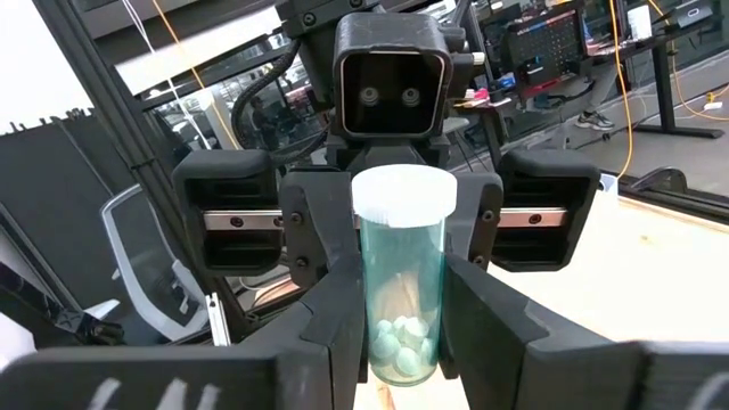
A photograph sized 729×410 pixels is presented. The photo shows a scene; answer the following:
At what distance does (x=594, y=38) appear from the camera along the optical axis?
2494 mm

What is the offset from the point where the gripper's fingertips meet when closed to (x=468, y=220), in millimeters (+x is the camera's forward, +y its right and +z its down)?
(35, 28, -12)

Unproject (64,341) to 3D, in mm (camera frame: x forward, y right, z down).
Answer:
(592, -499, 222)

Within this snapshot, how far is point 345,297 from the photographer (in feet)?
0.248

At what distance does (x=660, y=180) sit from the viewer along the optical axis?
0.601m

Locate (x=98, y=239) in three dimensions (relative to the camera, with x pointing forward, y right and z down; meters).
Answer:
(2.601, -1.946, 0.251)

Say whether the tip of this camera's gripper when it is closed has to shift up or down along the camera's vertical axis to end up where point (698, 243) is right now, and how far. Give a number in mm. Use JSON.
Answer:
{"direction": "down", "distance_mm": 32}

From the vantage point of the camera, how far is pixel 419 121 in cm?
16.9

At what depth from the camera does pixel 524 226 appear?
17.1 cm

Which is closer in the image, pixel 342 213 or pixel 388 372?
pixel 388 372

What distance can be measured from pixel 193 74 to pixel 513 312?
3791mm

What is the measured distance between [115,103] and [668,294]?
0.774 m

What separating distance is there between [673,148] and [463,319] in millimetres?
3321

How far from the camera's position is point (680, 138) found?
2.705 meters

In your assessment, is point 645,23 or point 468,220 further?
point 645,23

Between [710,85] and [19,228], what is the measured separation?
18.461 feet

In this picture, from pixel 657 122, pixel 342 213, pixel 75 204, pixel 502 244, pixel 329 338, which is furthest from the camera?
pixel 657 122

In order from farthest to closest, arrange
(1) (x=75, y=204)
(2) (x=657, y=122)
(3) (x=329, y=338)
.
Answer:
(2) (x=657, y=122), (1) (x=75, y=204), (3) (x=329, y=338)

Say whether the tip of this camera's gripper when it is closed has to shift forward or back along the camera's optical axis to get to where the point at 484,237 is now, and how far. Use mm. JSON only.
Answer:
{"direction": "forward", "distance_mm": 40}

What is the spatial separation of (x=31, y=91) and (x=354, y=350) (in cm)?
373.1

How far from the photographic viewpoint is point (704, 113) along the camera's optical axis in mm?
2925

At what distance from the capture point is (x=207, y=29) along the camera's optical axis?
2978 millimetres

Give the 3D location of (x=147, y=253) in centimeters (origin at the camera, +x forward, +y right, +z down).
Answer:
(158.9, -97.3, 21.2)

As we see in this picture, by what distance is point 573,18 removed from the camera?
216.4cm

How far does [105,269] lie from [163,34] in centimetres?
182.9

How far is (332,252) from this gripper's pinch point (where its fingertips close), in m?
0.032

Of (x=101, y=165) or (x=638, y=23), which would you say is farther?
(x=101, y=165)
